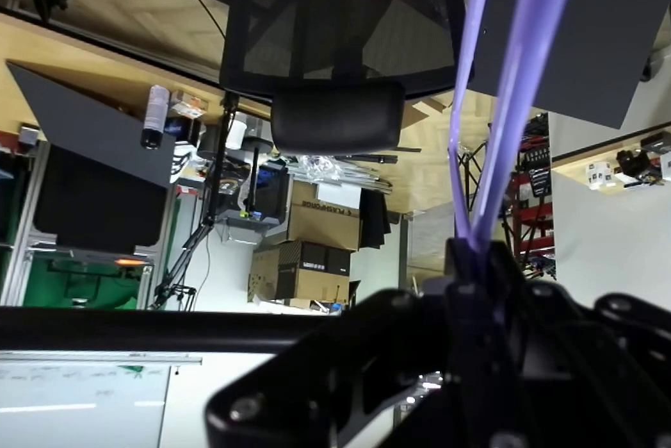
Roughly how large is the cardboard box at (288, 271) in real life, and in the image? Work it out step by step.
Physical size ≈ 88.7 cm
Edges: (250, 271), (349, 272)
Size in the image = √((349 − 250)² + (272 − 271)²) = 99 px
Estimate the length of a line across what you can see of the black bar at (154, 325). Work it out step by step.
Physical size ≈ 2.0 cm
Edges: (154, 350), (155, 311)
Size in the image = √((155 − 154)² + (350 − 311)²) = 39 px
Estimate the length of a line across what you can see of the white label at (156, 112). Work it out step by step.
Physical size ≈ 12.8 cm
Edges: (153, 129), (161, 86)
Size in the image = √((161 − 153)² + (129 − 86)²) = 44 px
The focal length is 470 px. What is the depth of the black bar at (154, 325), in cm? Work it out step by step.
Distance from the camera = focal length × physical size ÷ size in the image = 470 × 2.0 ÷ 39 = 24.1 cm
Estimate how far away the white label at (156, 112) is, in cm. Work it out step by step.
Distance from the camera = focal length × physical size ÷ size in the image = 470 × 12.8 ÷ 44 = 136.7 cm
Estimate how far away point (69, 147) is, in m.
1.669
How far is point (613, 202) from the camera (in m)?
2.259
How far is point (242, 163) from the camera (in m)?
1.661
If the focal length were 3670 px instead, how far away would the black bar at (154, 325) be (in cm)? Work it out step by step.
Distance from the camera = focal length × physical size ÷ size in the image = 3670 × 2.0 ÷ 39 = 188.2 cm
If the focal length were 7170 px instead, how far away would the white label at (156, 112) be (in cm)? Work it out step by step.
Distance from the camera = focal length × physical size ÷ size in the image = 7170 × 12.8 ÷ 44 = 2085.8 cm
